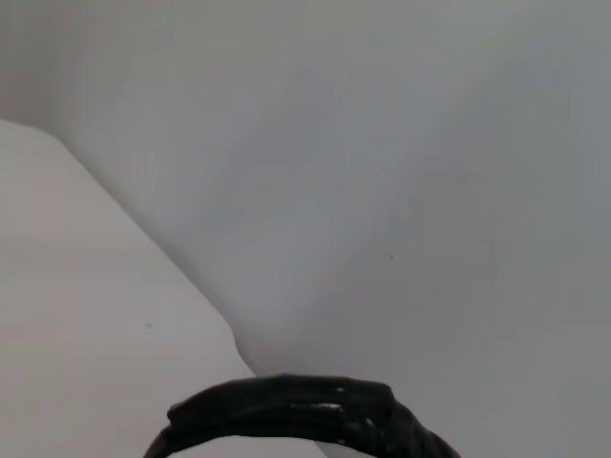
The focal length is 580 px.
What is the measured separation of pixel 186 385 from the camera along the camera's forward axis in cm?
45.8

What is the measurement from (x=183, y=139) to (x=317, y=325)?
0.867ft

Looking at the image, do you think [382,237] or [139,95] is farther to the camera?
[139,95]

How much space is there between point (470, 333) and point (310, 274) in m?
0.155

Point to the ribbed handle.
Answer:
(295,410)

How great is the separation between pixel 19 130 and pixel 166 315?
0.368 meters

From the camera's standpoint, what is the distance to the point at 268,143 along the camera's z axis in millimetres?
575

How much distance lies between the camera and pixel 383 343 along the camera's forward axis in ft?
1.608

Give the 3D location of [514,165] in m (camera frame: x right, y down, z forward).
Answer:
(0.154, -0.049, 0.443)

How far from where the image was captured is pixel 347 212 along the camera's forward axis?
0.520 metres

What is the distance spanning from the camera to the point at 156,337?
49.4 cm

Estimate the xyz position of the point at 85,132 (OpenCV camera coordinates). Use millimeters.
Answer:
(-287, -125, 738)

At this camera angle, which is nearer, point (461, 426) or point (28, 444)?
point (28, 444)

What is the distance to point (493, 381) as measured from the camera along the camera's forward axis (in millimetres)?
439

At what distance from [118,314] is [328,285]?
0.183m

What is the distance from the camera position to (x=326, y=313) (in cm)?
52.2

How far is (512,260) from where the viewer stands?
0.439 m
